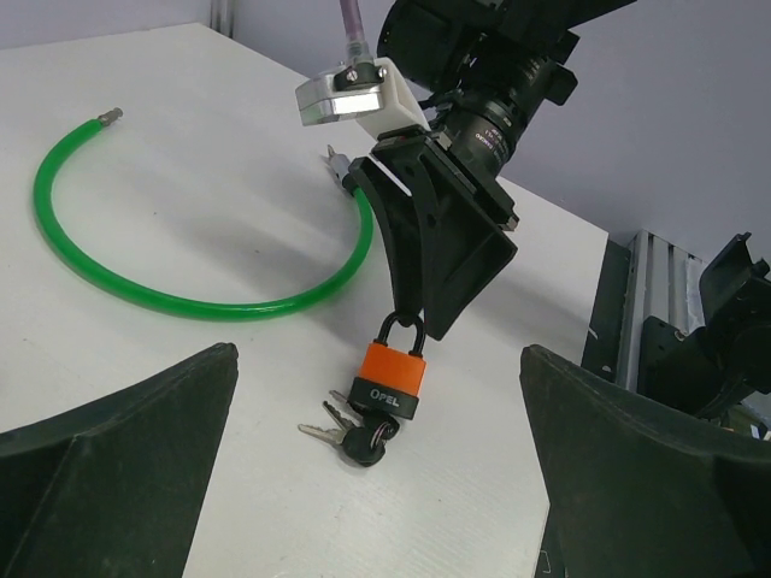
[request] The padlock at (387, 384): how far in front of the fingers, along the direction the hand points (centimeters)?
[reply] 7.4
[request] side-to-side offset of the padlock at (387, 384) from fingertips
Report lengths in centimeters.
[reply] right 0.3
